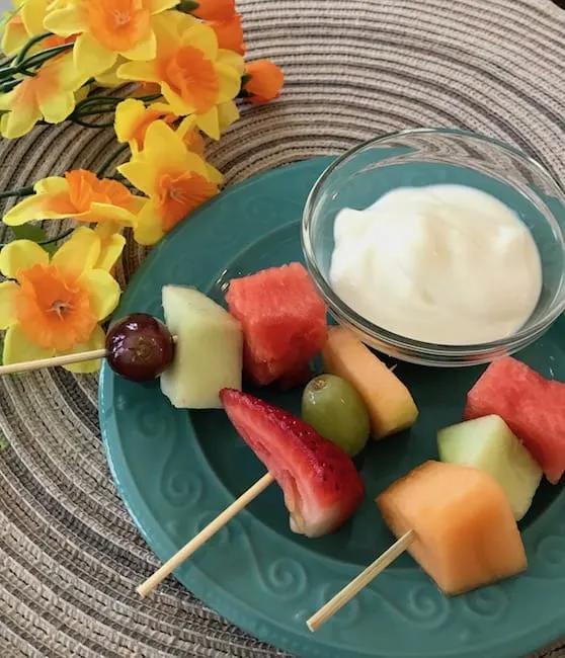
the honeydew cube at (200,349) length estimate: 3.3 cm
true width of the wooden skewer at (205,535): 0.3 cm
the cantaloupe cube at (455,525) width (real): 2.9 cm
